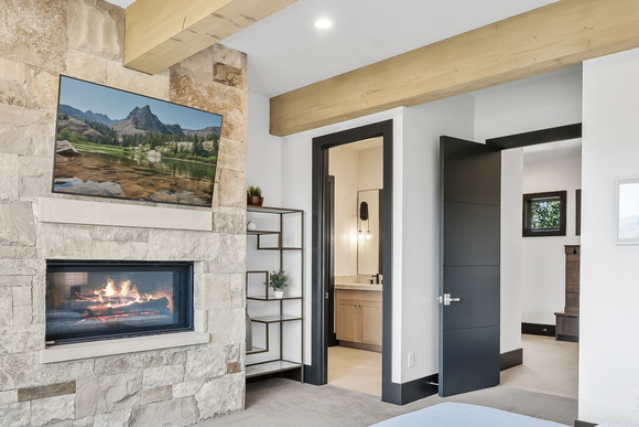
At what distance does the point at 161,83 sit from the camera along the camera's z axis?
3.74 metres

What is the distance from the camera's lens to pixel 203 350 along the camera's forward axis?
3821mm

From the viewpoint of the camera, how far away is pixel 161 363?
3.52 meters

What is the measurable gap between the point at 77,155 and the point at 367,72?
98.5 inches

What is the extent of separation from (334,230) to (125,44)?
15.7 ft

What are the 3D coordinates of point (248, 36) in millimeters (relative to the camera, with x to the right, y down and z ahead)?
(-525, -1242, 3971)

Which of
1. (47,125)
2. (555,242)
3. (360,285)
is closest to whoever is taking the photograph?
(47,125)

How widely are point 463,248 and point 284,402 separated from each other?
2.12 metres

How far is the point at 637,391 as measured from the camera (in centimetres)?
344

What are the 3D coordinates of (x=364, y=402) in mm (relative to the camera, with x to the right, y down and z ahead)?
(373, 1611, 4477)

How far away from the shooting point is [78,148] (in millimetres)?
3221

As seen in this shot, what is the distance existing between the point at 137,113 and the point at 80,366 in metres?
1.67

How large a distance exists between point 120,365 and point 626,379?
3217 mm

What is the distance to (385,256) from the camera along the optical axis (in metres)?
4.75

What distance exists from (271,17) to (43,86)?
151 cm

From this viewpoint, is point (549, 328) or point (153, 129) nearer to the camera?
point (153, 129)

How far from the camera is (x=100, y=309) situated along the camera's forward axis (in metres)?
3.42

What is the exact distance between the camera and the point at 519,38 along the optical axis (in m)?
3.83

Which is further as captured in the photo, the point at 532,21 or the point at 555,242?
the point at 555,242

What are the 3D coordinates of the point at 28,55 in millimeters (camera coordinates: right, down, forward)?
(-1687, -903, 3066)

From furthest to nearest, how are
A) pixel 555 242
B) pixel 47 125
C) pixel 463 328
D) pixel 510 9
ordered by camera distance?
pixel 555 242 → pixel 463 328 → pixel 510 9 → pixel 47 125

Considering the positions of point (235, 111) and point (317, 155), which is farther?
point (317, 155)

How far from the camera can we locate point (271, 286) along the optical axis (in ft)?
17.1
